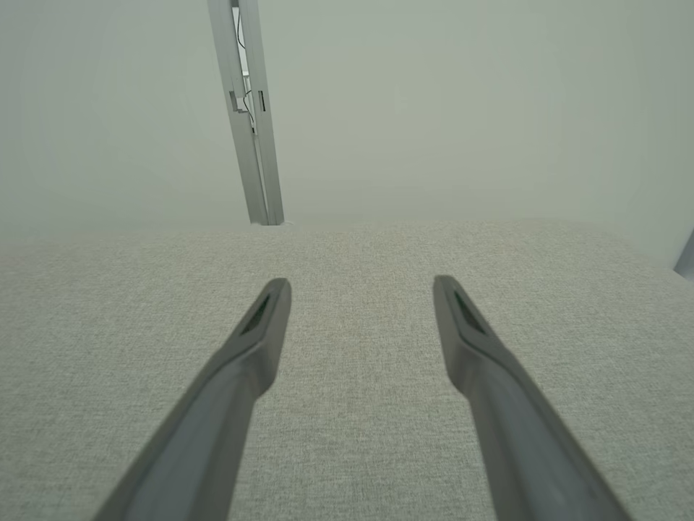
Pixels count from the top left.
point (290, 22) z-depth: 60 cm
depth to point (380, 138): 69 cm
camera depth of point (4, 79): 63 cm
depth reading for point (359, 48): 61 cm
viewer distance to point (410, 107): 66 cm
camera depth of point (507, 468): 6 cm
point (274, 56) observed depth: 62 cm
